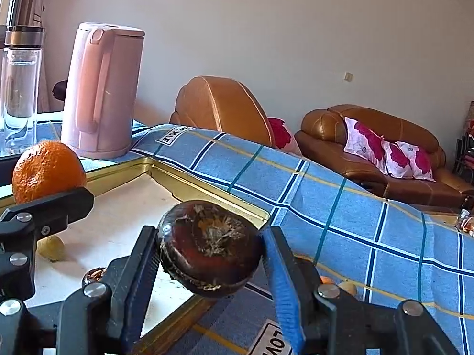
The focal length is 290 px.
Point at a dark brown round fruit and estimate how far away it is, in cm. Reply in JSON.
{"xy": [212, 248], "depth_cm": 10.1}
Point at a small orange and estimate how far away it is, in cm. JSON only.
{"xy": [47, 168], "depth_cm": 14.2}
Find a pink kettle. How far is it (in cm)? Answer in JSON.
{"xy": [103, 78], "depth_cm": 42.4}
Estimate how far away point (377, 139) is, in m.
2.288
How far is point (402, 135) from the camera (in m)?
2.617
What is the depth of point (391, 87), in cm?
273.1
